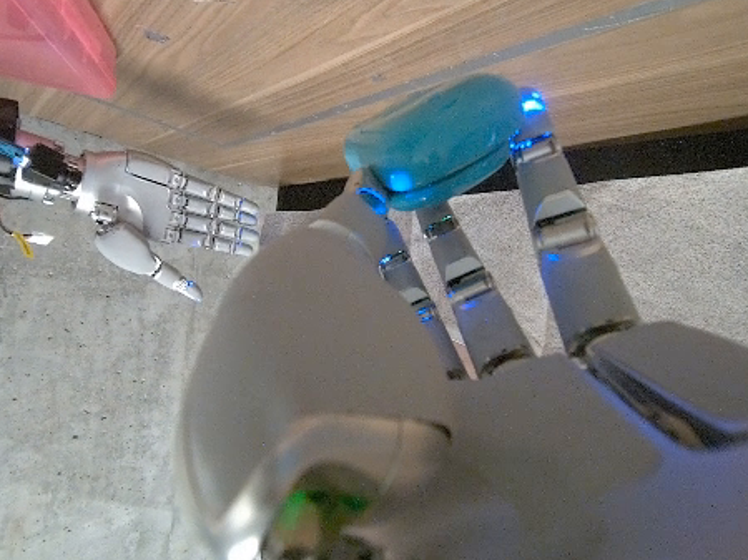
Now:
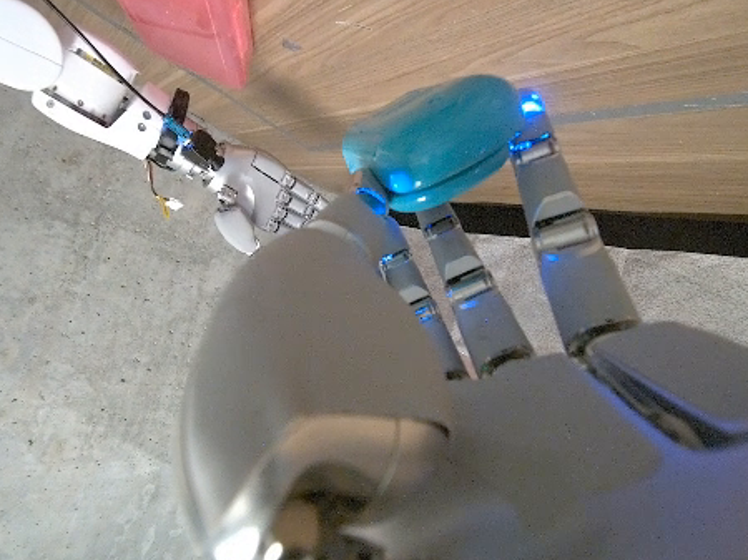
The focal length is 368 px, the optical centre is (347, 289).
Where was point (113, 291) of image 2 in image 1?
[40, 346]
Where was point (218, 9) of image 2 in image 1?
[33, 7]
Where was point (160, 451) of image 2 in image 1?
[135, 496]
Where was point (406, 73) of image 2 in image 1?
[292, 46]
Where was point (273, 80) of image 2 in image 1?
[155, 80]
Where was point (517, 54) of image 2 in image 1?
[400, 2]
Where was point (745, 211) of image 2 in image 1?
[662, 128]
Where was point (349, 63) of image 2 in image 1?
[228, 46]
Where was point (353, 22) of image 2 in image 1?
out of view
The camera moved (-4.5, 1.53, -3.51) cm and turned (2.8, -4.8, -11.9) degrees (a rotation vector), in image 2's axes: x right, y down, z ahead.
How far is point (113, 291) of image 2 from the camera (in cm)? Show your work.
In image 1: (40, 346)
Lens distortion: small
Without the rotation = (40, 346) rotated by (-2.8, 4.8, 11.9) degrees = (81, 302)
Parallax in x = 81 − 113 = -32 px
Pixels from centre = 81 − 347 = -266 px
Depth = (focal length × move right − pixels from centre × move ahead) / parallax = (368 × (-4.5) − (-266) × (-3.51)) / (-32) = (-1656 − 933.66) / (-32) = -2589.66 / (-32) = 80.9 cm
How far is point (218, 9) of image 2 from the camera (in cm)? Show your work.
In image 1: (33, 7)
Lens distortion: small, but non-square pixels can throw off triangulation
Depth by eye ≈ 32.0 cm
